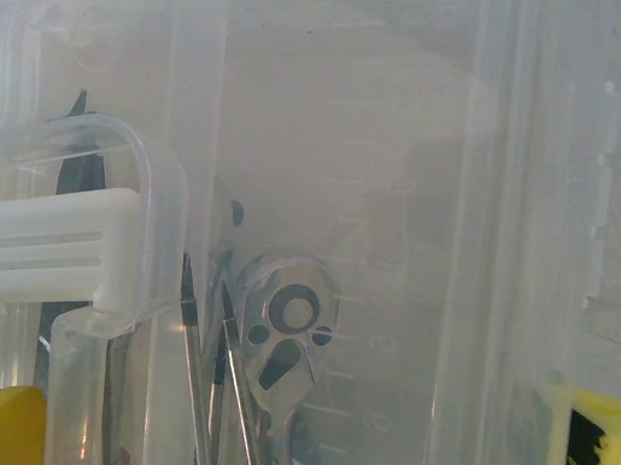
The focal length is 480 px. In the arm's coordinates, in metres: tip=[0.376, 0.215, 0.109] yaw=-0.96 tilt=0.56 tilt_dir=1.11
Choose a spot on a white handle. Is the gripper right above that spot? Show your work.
White handle: pixel (5, 255)
Going straight down, the gripper lands at: (352, 329)
Offset right in the picture ≈ -0.051 m
Offset up in the picture ≈ 0.031 m
Picture right, in the arm's axes = (cos(yaw), sin(yaw)) = (cos(-0.96), sin(-0.96)) = (0.574, -0.819)
Picture up, in the arm's axes = (-sin(yaw), cos(yaw)) = (0.819, 0.574)
Move = offset right × picture right + offset up × picture up = -0.051 × (0.574, -0.819) + 0.031 × (0.819, 0.574) = (-0.004, 0.060) m
Target = tip + move = (0.376, 0.215) + (-0.004, 0.060) = (0.372, 0.275) m
Distance to move = √((-0.004)² + 0.060²) = 0.060 m
Lined up (within 0.02 m)? 0.060 ≥ 0.02, so no
